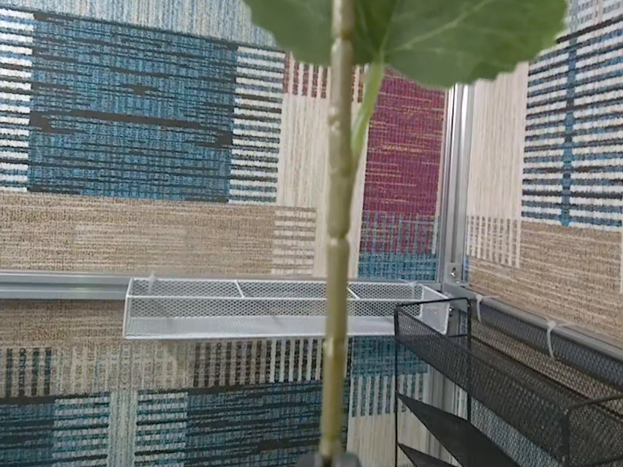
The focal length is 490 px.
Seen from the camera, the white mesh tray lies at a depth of 0.64 metres.
